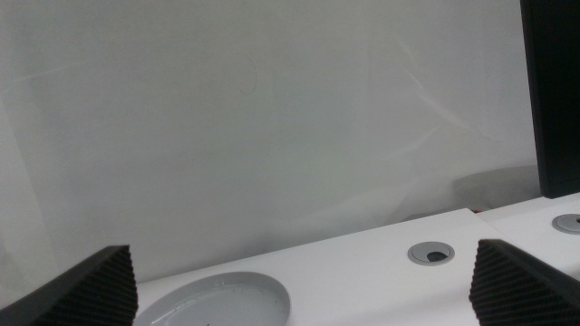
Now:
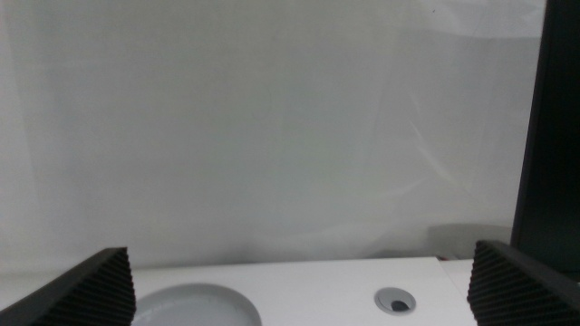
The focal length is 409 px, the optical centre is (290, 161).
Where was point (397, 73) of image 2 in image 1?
[380, 21]
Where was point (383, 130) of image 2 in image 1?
[380, 84]
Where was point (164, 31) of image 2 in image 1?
[137, 22]
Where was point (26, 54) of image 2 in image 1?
[8, 71]
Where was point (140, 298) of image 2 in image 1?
[159, 298]
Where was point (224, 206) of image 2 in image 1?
[233, 194]
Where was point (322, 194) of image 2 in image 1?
[331, 164]
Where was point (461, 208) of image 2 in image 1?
[482, 154]
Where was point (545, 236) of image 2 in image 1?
[572, 134]
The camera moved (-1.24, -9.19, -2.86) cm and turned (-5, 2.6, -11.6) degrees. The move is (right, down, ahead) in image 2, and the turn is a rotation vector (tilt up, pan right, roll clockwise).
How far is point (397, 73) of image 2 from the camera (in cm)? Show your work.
Same point in image 1: (380, 21)
Lens distortion: small
With the camera's turn undone = (380, 21) rotated by (5, -2.6, 11.6) degrees = (394, 2)
Disparity in y = 2 - 73 = -71 px
Pixels from centre = 2 - 161 = -159 px
Depth = (focal length * move down - pixels from centre * move ahead) / disparity = (409 * (-9.19) - (-159) * (-2.86)) / (-71) = (-3758.71 - 454.74) / (-71) = -4213.45 / (-71) = 59.3 cm
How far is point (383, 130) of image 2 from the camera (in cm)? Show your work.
Same point in image 1: (380, 84)
Lens distortion: small
With the camera's turn undone = (380, 84) rotated by (5, -2.6, 11.6) degrees = (380, 66)
Disparity in y = 66 - 130 = -64 px
Pixels from centre = 66 - 161 = -95 px
Depth = (focal length * move down - pixels from centre * move ahead) / disparity = (409 * (-9.19) - (-95) * (-2.86)) / (-64) = (-3758.71 - 271.7) / (-64) = -4030.41 / (-64) = 63.0 cm
